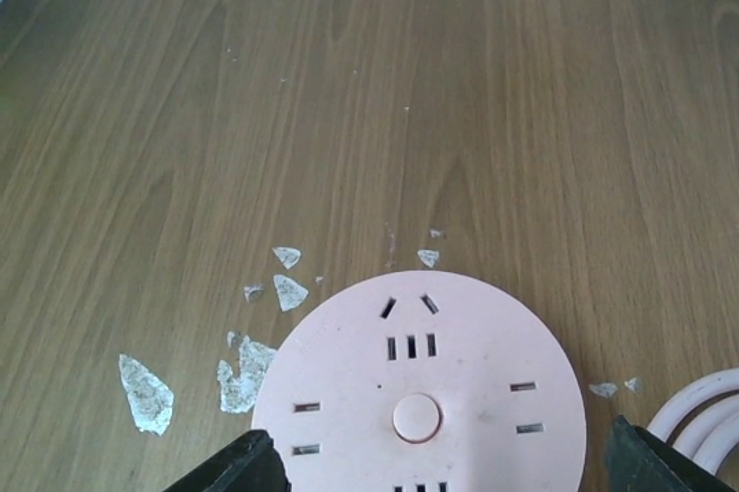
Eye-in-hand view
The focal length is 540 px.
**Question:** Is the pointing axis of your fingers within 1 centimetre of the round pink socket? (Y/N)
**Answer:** N

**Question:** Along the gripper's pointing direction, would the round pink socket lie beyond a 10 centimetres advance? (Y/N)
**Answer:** N

